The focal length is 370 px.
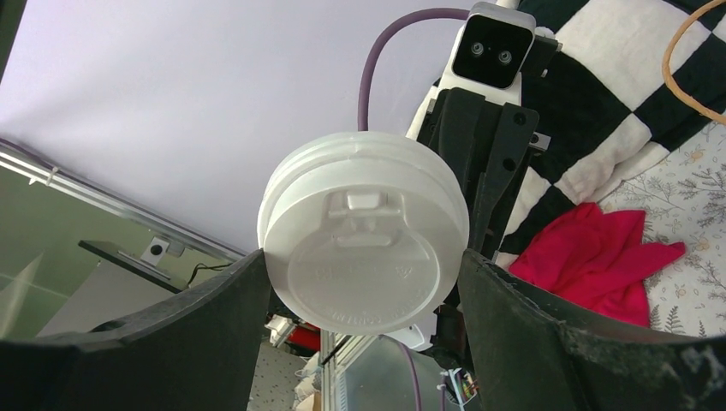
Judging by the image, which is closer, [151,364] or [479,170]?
[151,364]

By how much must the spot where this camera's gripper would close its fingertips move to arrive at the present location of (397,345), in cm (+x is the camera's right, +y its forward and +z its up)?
(7.5, 73.5, -30.6)

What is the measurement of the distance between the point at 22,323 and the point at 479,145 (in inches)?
152.94

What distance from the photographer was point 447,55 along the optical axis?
69.4cm

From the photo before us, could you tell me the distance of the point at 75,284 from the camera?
8.946 feet

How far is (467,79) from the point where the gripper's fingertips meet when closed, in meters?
0.159

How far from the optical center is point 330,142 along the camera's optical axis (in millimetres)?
129

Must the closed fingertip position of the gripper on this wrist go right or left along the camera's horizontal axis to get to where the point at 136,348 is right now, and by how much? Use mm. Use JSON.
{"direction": "left", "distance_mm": 37}

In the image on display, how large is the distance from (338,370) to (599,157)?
33.77 inches

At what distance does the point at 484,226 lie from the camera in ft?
0.580

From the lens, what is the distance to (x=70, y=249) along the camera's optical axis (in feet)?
8.521

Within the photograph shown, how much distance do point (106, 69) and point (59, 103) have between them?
0.382 ft

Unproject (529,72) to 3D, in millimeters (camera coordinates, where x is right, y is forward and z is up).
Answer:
(105, 236, 88)

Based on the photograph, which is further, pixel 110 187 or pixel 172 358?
pixel 110 187

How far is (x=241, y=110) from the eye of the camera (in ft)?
2.338

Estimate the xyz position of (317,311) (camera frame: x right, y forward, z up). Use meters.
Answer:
(-0.020, 0.148, -0.040)

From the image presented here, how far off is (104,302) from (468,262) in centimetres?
269.8

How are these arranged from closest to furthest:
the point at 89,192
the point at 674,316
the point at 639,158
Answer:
the point at 674,316 → the point at 639,158 → the point at 89,192

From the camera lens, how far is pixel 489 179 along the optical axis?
19.5 cm

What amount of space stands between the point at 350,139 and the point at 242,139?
26.37 inches

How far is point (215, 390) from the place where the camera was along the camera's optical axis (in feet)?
0.299

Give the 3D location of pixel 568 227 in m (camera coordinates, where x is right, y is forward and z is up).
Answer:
(0.319, 0.581, -0.028)

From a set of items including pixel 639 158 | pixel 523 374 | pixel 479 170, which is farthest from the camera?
pixel 639 158

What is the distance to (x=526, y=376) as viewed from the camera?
0.083m

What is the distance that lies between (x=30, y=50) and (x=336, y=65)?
0.524m

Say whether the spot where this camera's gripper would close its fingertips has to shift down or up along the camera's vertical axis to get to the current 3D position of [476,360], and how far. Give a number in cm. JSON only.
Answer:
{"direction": "down", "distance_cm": 3.2}

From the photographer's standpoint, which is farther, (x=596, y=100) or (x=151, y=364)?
(x=596, y=100)
